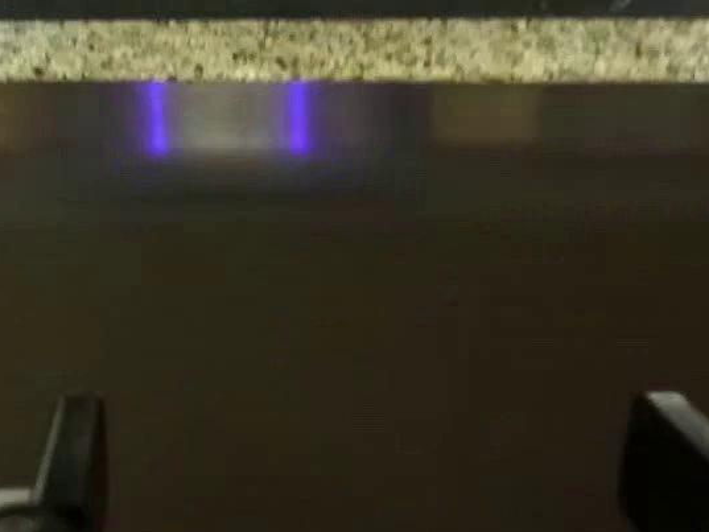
Q1. What's the distance to the spot at x=24, y=438 from the camera position, in millimetres? No need to be exact.
A1. 278

Q2. What distance separates the spot at x=339, y=349 from the camera, in millimetres? No need to be exact.
A2. 285

Q3. How far does the camera sit from the spot at x=597, y=471, in millimetres? No need to be exact.
A3. 323

Q4. What is the true 3D distance from the spot at x=36, y=341 to the spot at x=339, y=349, in millimetres? No need to be exact.
A4. 88

Q5. Taking depth into account, what's the distance between the spot at x=597, y=471 and the spot at x=510, y=291, in millimetres? No need to be exact.
A5. 76

Q6. Compute the depth of the spot at x=149, y=248 in camera coordinates. Answer in millimetres. No need to be exact.
A6. 260

